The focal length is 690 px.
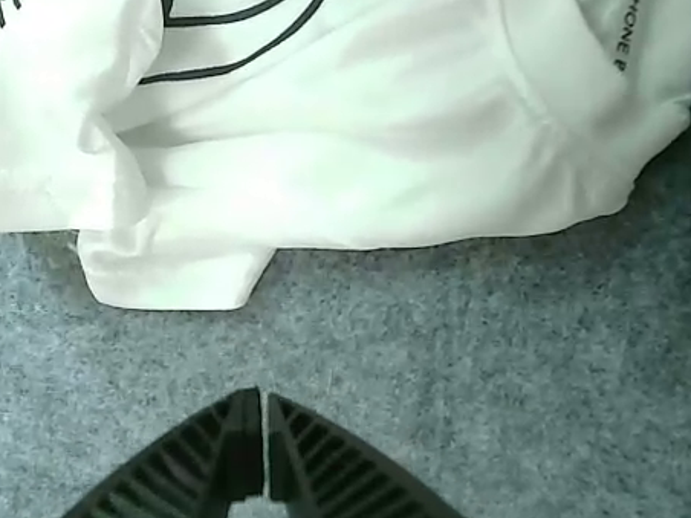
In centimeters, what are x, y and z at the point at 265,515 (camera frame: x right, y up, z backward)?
(-2.7, -8.7, -22.9)

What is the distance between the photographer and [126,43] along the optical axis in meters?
0.18

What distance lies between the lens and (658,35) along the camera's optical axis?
7.39 inches

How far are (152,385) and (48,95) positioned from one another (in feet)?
0.33

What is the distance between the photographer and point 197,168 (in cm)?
20.4

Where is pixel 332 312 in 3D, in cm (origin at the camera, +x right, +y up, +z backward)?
(-0.4, -1.7, -21.6)

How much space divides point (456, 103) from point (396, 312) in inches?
2.53

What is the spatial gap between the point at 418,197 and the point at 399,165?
0.034 ft

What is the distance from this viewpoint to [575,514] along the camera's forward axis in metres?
0.21

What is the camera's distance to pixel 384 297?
21.3cm

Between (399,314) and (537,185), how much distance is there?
5.6 cm

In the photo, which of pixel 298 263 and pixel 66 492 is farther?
pixel 66 492

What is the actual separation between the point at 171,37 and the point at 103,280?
3.07 inches

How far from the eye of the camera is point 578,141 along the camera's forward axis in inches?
7.20

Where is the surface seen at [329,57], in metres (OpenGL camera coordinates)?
(-0.005, 0.056, -0.196)

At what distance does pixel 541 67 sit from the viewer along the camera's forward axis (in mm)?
182

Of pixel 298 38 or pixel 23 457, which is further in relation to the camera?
pixel 23 457

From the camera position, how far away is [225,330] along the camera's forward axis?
8.77 inches

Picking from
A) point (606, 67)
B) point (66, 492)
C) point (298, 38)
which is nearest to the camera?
point (606, 67)

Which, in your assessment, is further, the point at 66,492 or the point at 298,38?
the point at 66,492

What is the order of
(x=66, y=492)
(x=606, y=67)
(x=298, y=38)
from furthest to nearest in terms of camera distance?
(x=66, y=492)
(x=298, y=38)
(x=606, y=67)

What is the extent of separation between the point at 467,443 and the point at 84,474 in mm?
134

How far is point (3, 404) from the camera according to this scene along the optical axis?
0.789 ft
